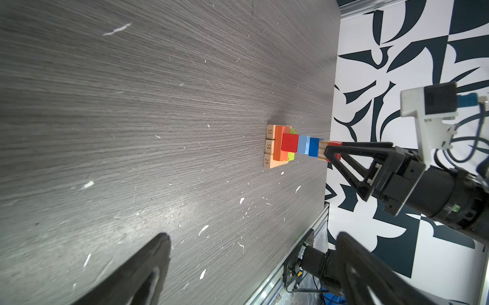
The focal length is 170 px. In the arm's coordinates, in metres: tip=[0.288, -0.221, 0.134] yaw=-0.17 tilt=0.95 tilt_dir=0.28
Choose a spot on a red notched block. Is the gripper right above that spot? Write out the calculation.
Red notched block: pixel (289, 139)
Spot straight below the gripper: (153, 192)
Offset right in the image ~ 0.208 m
Offset up in the image ~ 0.041 m
Image right, in the arm's axes = (cos(yaw), sin(yaw)) = (cos(-0.17), sin(-0.17)) = (0.986, -0.169)
Image up, in the arm's axes = (-sin(yaw), cos(yaw)) = (0.169, 0.986)
Move = offset right * image right + offset up * image up = 0.208 * (0.986, -0.169) + 0.041 * (0.169, 0.986) = (0.212, 0.005) m
Goal = tip + move = (0.288, -0.221) + (0.212, 0.005) = (0.500, -0.216) m
Length of the move = sqrt(0.212**2 + 0.005**2) = 0.212 m
Lined up (within 0.02 m)? 0.212 >= 0.02, so no
